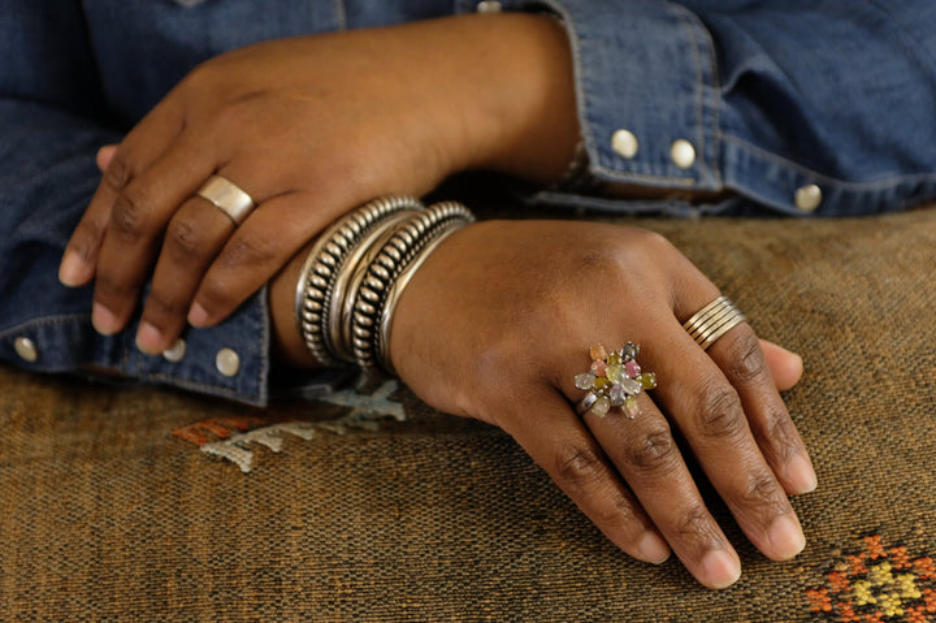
- Is the floral gemstone ring at column 614, row 381 more than 5 centimeters wide, edge to edge?
1) No
2) Yes
- 1
- Camera-to-silver band ring at column 714, row 321 range?
1) 47 centimeters
2) 69 centimeters
- 1
- What size is the silver band ring at column 714, row 321 along its longest edge? Roughly is fine.
- 2 centimeters.
- In the actual world, the silver band ring at column 714, row 321 is how far from the twisted silver bangle at column 332, row 268?
1) 27 centimeters
2) 15 centimeters
3) 5 centimeters
4) 9 centimeters
- 2
